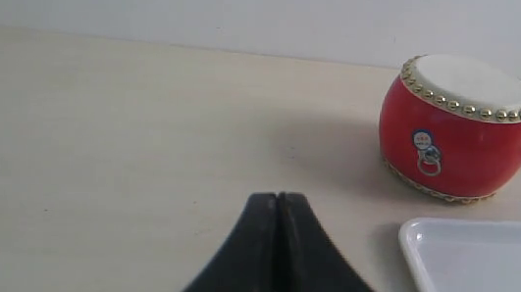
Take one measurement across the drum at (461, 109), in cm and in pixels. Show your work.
Actual size ~ 15.2 cm
Endpoints: (430, 195), (479, 61)
Size in pixels = sqrt((479 - 430)**2 + (195 - 61)**2) = 143 px
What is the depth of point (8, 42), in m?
0.681
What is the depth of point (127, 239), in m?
0.387
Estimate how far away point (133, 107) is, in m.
0.569
